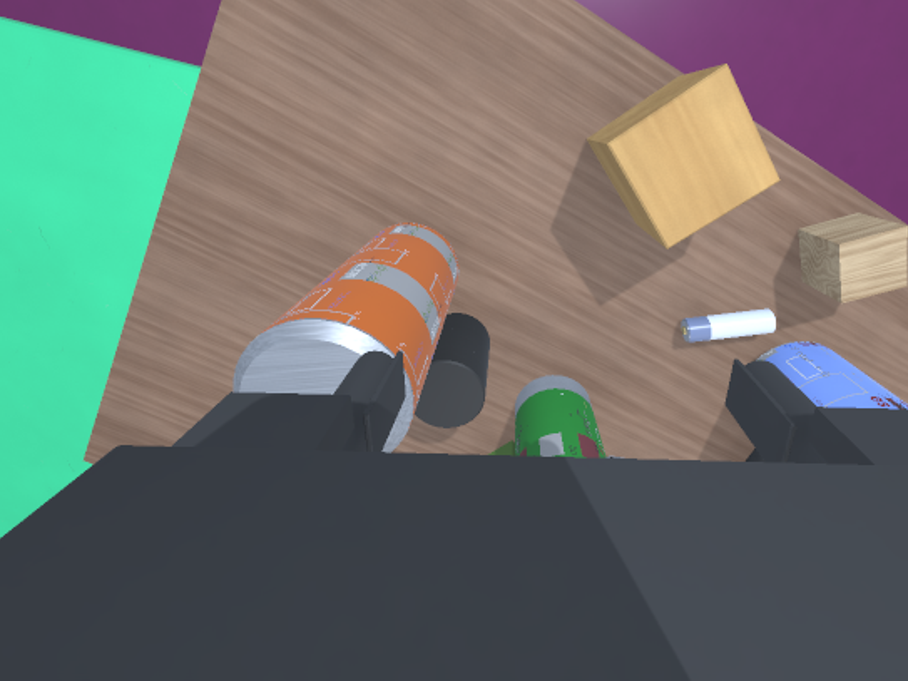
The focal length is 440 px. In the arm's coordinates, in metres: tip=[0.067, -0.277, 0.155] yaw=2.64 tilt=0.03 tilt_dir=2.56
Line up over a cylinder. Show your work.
Cylinder: at (455, 373)
Where the gripper would land: (532, 220)
Offset right in the image ≈ -0.037 m
Offset up in the image ≈ -0.064 m
Image right, in the arm's axes = (cos(yaw), sin(yaw)) = (cos(2.64), sin(2.64)) = (-0.877, 0.481)
Image up, in the arm's axes = (-sin(yaw), cos(yaw)) = (-0.481, -0.877)
Move = offset right · image right + offset up · image up = -0.037 · (-0.877, 0.481) + (-0.064) · (-0.481, -0.877) = (0.063, 0.038) m
Goal = tip + move = (0.067, -0.277) + (0.063, 0.038) = (0.130, -0.239) m
Length of the move = √(0.063² + 0.038²) = 0.074 m
Lined up to begin with (within 0.02 m)? 0.074 ≥ 0.02, so no
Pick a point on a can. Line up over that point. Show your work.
Can: at (362, 318)
Where the gripper would land: (532, 220)
Offset right in the image ≈ -0.055 m
Offset up in the image ≈ -0.004 m
Image right, in the arm's axes = (cos(yaw), sin(yaw)) = (cos(2.64), sin(2.64)) = (-0.877, 0.481)
Image up, in the arm's axes = (-sin(yaw), cos(yaw)) = (-0.481, -0.877)
Move = offset right · image right + offset up · image up = -0.055 · (-0.877, 0.481) + (-0.004) · (-0.481, -0.877) = (0.050, -0.023) m
Goal = tip + move = (0.067, -0.277) + (0.050, -0.023) = (0.117, -0.300) m
Length of the move = √(0.050² + (-0.023)²) = 0.055 m
Lined up to begin with (within 0.02 m)? 0.055 ≥ 0.02, so no
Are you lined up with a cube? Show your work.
Cube: at (684, 154)
Where the gripper would land: (532, 220)
Offset right in the image ≈ 0.060 m
Offset up in the image ≈ 0.040 m
Image right, in the arm's axes = (cos(yaw), sin(yaw)) = (cos(2.64), sin(2.64)) = (-0.877, 0.481)
Image up, in the arm's axes = (-sin(yaw), cos(yaw)) = (-0.481, -0.877)
Move = offset right · image right + offset up · image up = 0.060 · (-0.877, 0.481) + 0.040 · (-0.481, -0.877) = (-0.072, -0.006) m
Goal = tip + move = (0.067, -0.277) + (-0.072, -0.006) = (-0.005, -0.283) m
Length of the move = √((-0.072)² + (-0.006)²) = 0.072 m
Lined up (within 0.02 m)? 0.072 ≥ 0.02, so no
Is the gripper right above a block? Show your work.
Block: at (855, 256)
Where the gripper would land: (532, 220)
Offset right in the image ≈ 0.161 m
Offset up in the image ≈ -0.010 m
Image right, in the arm's axes = (cos(yaw), sin(yaw)) = (cos(2.64), sin(2.64)) = (-0.877, 0.481)
Image up, in the arm's axes = (-sin(yaw), cos(yaw)) = (-0.481, -0.877)
Move = offset right · image right + offset up · image up = 0.161 · (-0.877, 0.481) + (-0.010) · (-0.481, -0.877) = (-0.136, 0.086) m
Goal = tip + move = (0.067, -0.277) + (-0.136, 0.086) = (-0.069, -0.191) m
Length of the move = √((-0.136)² + 0.086²) = 0.161 m
Lined up (within 0.02 m)? 0.161 ≥ 0.02, so no
